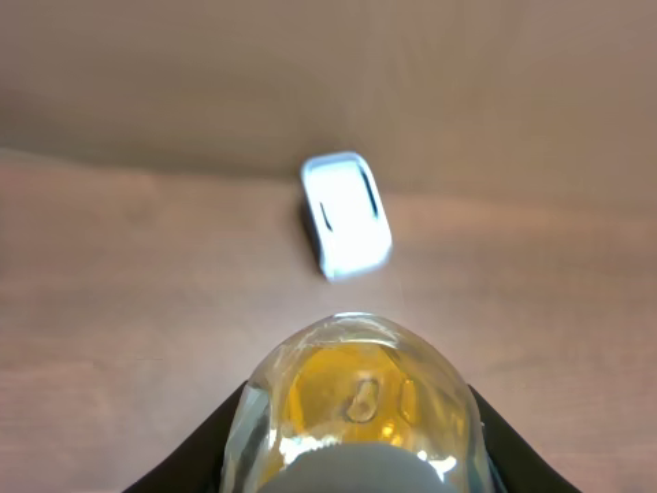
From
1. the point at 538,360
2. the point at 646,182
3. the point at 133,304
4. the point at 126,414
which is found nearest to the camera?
the point at 126,414

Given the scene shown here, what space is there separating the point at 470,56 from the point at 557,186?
321 millimetres

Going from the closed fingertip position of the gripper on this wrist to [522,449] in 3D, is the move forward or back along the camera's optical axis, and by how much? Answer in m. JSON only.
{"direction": "back", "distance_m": 0.031}

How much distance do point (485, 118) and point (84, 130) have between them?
1.628 ft

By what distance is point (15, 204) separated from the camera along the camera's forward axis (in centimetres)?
55.3

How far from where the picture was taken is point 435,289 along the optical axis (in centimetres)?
60.0

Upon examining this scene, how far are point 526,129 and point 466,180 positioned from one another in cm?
12.0

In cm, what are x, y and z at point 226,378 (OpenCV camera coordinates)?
(-11.2, 14.6, 50.0)

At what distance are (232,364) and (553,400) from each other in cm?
40.7

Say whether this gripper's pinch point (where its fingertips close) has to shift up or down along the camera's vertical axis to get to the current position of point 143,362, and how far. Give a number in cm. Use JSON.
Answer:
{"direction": "down", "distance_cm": 9.1}

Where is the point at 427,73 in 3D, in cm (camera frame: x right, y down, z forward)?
(11.0, -19.2, 48.5)

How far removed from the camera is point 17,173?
57.3cm

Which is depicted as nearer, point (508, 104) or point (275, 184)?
point (508, 104)

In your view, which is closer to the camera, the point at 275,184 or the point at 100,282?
the point at 100,282

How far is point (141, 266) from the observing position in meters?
0.544

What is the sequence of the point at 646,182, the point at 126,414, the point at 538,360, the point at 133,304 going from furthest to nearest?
the point at 646,182
the point at 538,360
the point at 133,304
the point at 126,414

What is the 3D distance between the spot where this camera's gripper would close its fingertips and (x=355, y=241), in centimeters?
44.6

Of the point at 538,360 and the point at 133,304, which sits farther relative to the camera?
the point at 538,360

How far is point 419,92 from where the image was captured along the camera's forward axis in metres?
0.510

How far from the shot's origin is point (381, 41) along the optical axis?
45.0 cm

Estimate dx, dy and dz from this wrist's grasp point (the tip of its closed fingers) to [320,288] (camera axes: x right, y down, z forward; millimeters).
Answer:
(-14, 19, 476)

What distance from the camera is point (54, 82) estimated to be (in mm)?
498

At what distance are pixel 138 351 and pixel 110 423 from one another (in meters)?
0.076

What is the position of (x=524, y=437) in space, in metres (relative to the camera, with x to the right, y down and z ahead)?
(0.240, 0.233, 0.524)

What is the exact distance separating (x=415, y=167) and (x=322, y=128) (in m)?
0.155

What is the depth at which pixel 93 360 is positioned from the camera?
486 millimetres

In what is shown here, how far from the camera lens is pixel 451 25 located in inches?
17.03
